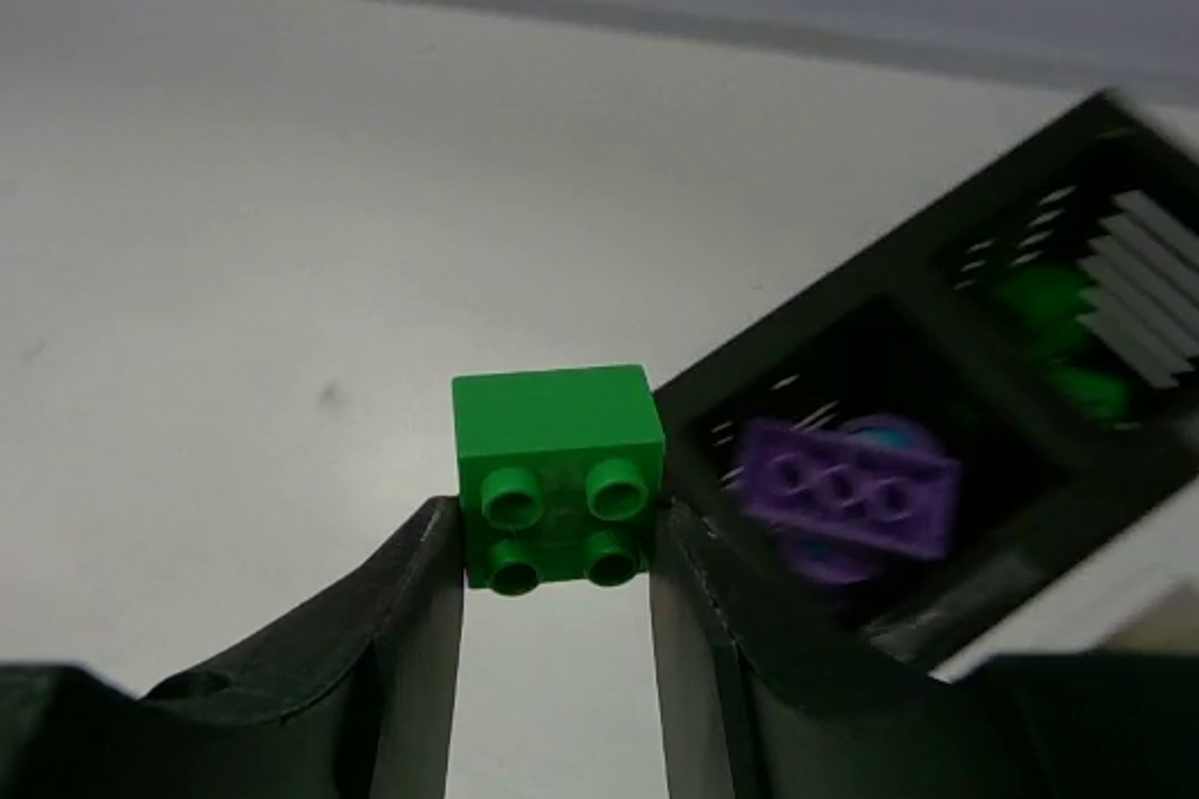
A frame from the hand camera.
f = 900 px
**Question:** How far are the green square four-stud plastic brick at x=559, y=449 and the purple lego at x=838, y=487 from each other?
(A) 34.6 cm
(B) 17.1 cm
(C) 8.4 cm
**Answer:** (B)

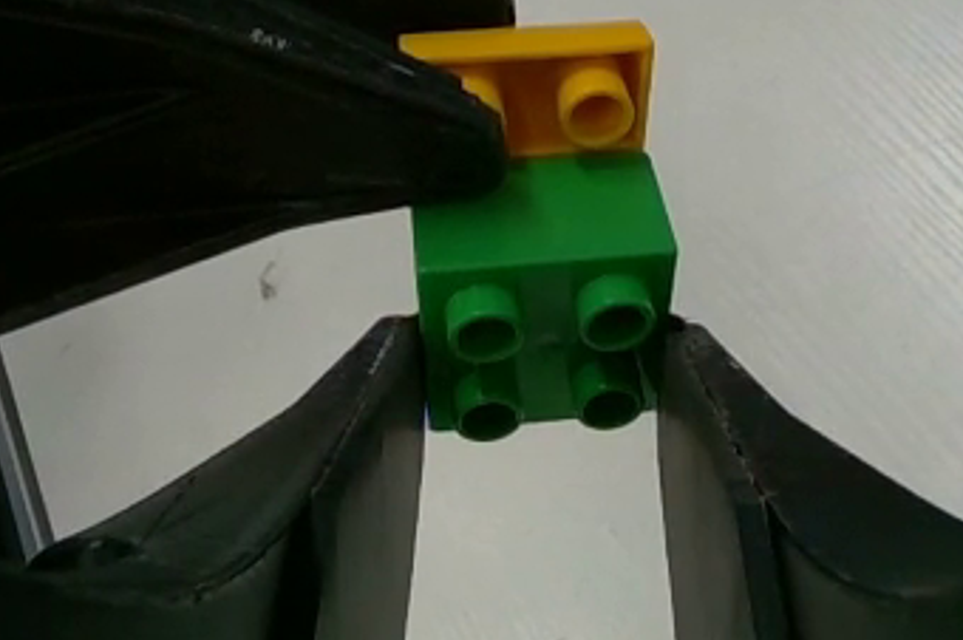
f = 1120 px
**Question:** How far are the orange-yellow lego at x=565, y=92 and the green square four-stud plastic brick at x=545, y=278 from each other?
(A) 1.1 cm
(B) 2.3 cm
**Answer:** (B)

